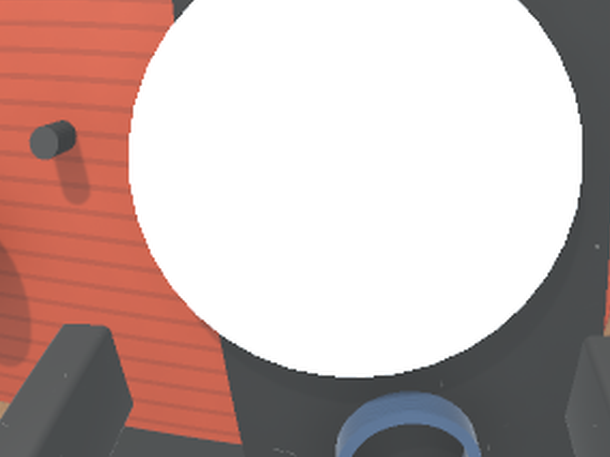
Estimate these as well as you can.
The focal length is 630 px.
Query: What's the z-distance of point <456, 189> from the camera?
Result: It's about 32.5 centimetres away.
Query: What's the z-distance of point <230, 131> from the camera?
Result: It's about 32.6 centimetres away.
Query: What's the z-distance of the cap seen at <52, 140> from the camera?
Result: It's about 31.4 centimetres away.
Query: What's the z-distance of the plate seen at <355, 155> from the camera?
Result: It's about 32.5 centimetres away.
